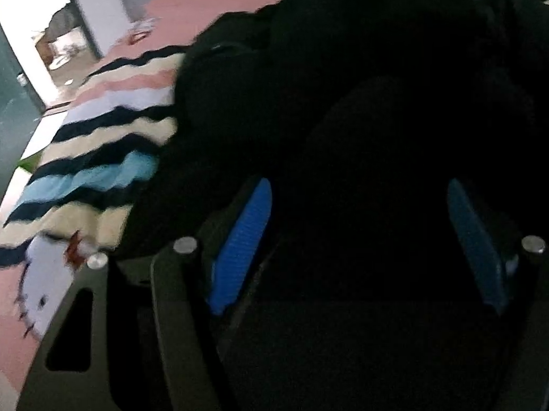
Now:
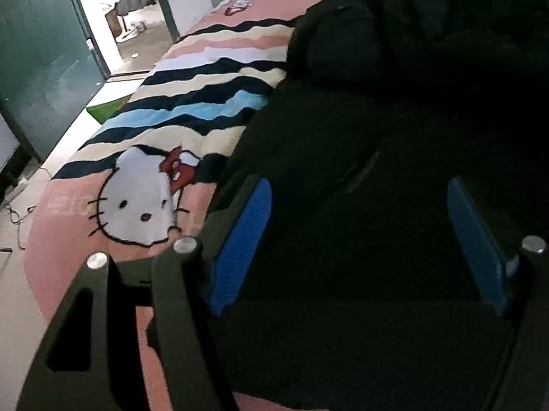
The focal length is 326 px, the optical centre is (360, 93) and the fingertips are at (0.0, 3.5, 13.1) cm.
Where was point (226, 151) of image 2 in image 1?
[115, 242]
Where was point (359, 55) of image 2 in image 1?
[244, 106]
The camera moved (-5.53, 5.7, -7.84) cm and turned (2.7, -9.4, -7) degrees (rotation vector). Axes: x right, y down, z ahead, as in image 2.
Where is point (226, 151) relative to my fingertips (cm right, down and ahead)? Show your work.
In image 1: (115, 242)
Lens distortion: too large to triangulate
Depth by eye: about 31.0 cm
Right of the camera: about -13.6 cm
Down from the camera: about 5.9 cm
From the fingertips = (right, down, depth) - fingertips = (-13.6, 5.9, 31.0) - (0.0, 3.5, 13.1) = (-13.6, 2.4, 17.9) cm
Between the fingers? no
